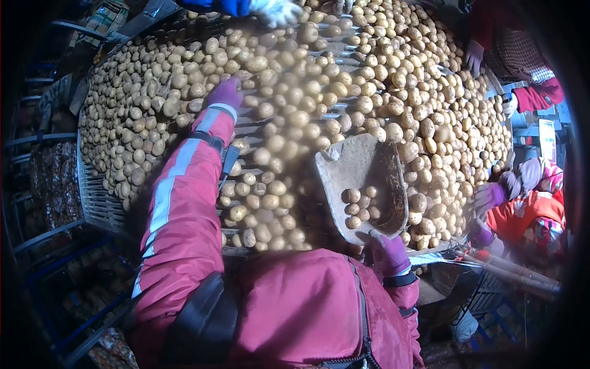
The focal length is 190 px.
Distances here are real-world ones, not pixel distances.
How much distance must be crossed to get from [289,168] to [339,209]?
0.17 m

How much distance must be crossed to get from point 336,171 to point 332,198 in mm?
62

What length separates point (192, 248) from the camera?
7.80 inches

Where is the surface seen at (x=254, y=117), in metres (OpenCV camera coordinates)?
(-0.101, -0.200, 0.509)

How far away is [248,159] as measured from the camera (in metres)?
0.53

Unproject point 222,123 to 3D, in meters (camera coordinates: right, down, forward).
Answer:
(-0.148, -0.139, 0.380)

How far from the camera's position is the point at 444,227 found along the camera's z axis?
17.41 inches

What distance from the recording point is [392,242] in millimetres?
358

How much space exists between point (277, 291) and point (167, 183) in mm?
216

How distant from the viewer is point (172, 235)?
196mm

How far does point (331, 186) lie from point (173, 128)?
1.687 ft

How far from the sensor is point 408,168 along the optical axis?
417mm

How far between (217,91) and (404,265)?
593 millimetres

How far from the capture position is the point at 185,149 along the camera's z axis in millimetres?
298

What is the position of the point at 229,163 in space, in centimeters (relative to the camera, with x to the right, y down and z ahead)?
(-13.2, -5.2, 39.6)

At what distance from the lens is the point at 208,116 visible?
35.5cm

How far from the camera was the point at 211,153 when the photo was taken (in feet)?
1.09
